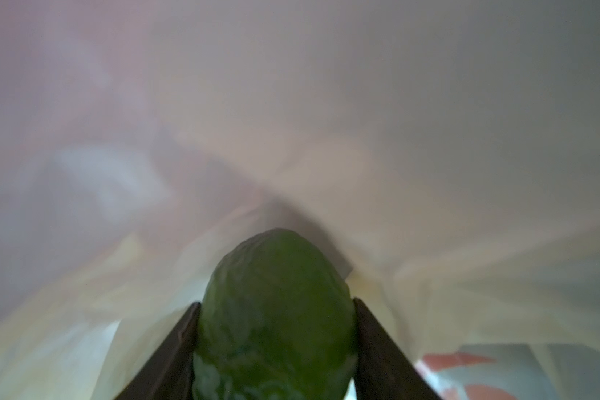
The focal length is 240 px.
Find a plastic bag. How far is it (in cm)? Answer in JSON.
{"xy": [388, 108], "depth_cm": 12.1}
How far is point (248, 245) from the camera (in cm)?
8.5
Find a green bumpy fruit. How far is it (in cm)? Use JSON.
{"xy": [277, 344], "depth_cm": 6.5}
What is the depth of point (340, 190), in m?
0.127
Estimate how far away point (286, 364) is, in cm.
6.3
